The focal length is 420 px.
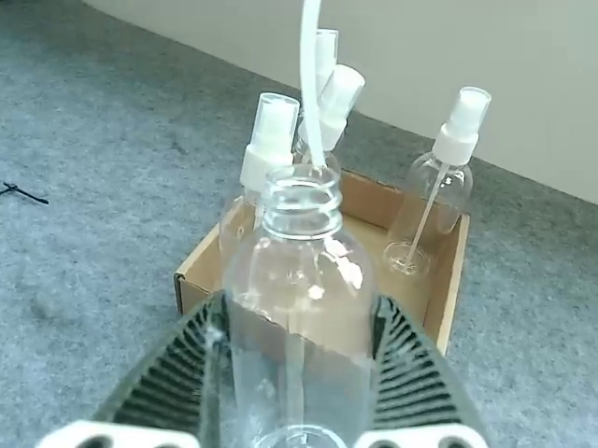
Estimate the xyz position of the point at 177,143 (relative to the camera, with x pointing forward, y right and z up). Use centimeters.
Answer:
(39.8, -12.4, 7.7)

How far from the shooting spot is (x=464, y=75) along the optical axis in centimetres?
42.1

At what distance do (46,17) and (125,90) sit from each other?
23.2 centimetres

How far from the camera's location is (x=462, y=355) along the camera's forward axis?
0.272 metres

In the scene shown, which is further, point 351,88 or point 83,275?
point 83,275

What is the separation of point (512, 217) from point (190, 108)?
1.110 feet

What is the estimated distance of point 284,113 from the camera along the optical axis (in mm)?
179

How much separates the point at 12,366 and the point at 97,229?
108 mm

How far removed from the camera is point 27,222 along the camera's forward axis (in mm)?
300

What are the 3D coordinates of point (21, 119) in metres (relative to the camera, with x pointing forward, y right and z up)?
(0.390, -0.267, 0.097)

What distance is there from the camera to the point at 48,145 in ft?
1.206

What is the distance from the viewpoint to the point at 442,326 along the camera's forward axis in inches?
9.26

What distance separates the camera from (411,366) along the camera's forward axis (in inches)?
3.72

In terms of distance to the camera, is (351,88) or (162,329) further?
(162,329)

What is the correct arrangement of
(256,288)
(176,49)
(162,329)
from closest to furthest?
(256,288) < (162,329) < (176,49)

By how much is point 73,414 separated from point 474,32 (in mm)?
430

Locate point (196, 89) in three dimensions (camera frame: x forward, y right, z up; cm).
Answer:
(47.9, -12.8, 15.4)

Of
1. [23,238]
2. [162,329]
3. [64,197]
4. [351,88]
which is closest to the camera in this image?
[351,88]

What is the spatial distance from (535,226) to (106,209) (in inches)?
14.43

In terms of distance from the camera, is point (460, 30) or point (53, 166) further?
point (460, 30)

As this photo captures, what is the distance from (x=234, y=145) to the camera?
410mm

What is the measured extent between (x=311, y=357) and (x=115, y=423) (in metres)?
0.048

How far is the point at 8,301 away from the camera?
253mm
